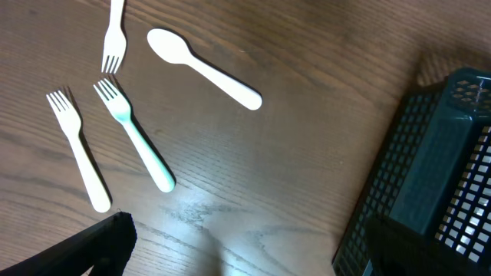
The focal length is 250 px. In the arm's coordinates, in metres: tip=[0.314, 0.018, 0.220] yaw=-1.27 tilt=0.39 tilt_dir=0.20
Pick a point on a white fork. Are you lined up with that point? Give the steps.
White fork: pixel (65, 112)
Where the gripper would land: (238, 151)
Gap right in the image ≈ -0.219 m
Gap up in the image ≈ 0.049 m
Image right, in the arm's axes = (cos(yaw), sin(yaw)) = (cos(-1.27), sin(-1.27)) = (0.296, -0.955)
Image up, in the arm's axes = (-sin(yaw), cos(yaw)) = (0.955, 0.296)
Move = gap right × image right + gap up × image up = -0.219 × (0.296, -0.955) + 0.049 × (0.955, 0.296) = (-0.018, 0.224) m
Goal = tip + move = (0.314, 0.018) + (-0.018, 0.224) = (0.296, 0.242) m
Distance to move = √((-0.018)² + 0.224²) = 0.225 m
Lined up (within 0.02 m)? 0.225 ≥ 0.02, so no
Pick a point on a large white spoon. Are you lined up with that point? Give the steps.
Large white spoon: pixel (167, 44)
Where the gripper would land: (238, 151)
Gap right in the image ≈ -0.089 m
Gap up in the image ≈ 0.133 m
Image right, in the arm's axes = (cos(yaw), sin(yaw)) = (cos(-1.27), sin(-1.27)) = (0.296, -0.955)
Image up, in the arm's axes = (-sin(yaw), cos(yaw)) = (0.955, 0.296)
Move = gap right × image right + gap up × image up = -0.089 × (0.296, -0.955) + 0.133 × (0.955, 0.296) = (0.101, 0.124) m
Goal = tip + move = (0.314, 0.018) + (0.101, 0.124) = (0.415, 0.142) m
Distance to move = √(0.101² + 0.124²) = 0.160 m
Lined up (within 0.02 m)? 0.160 ≥ 0.02, so no
